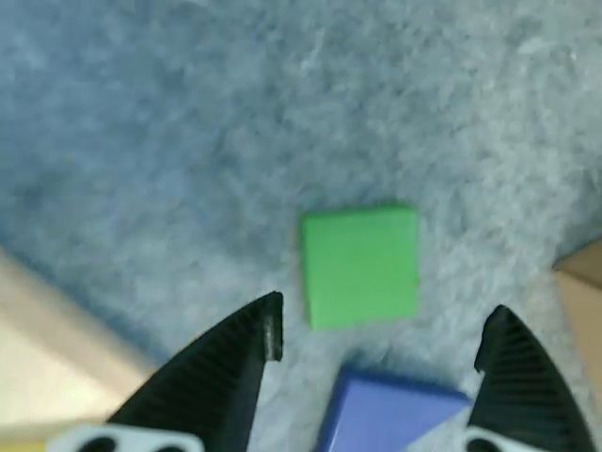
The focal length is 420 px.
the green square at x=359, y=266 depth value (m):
0.13
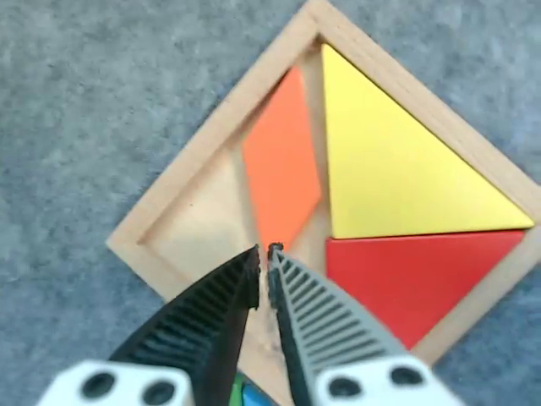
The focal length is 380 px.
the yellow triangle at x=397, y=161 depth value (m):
0.14
